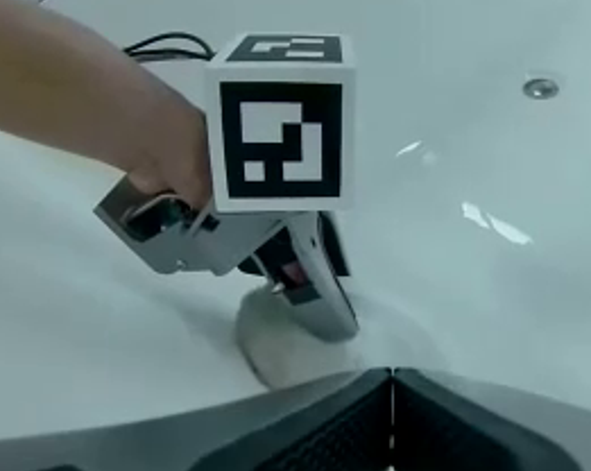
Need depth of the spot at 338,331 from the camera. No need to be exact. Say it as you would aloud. twenty-four centimetres
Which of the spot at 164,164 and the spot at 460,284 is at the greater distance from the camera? the spot at 460,284
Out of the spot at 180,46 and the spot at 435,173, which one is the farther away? the spot at 435,173
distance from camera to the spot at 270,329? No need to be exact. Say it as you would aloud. twenty-five centimetres
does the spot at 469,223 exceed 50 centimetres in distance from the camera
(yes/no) no
